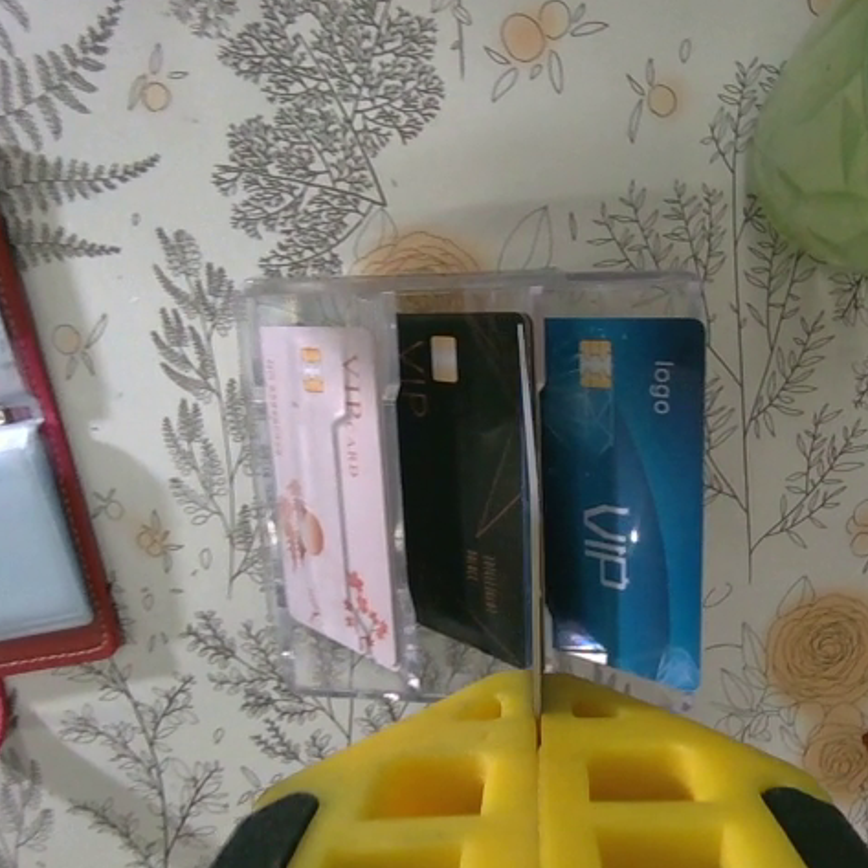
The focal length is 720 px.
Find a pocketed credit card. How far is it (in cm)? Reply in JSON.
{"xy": [626, 378], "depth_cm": 16.0}
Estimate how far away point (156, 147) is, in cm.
19.8
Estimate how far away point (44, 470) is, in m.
0.206
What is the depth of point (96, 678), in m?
0.227
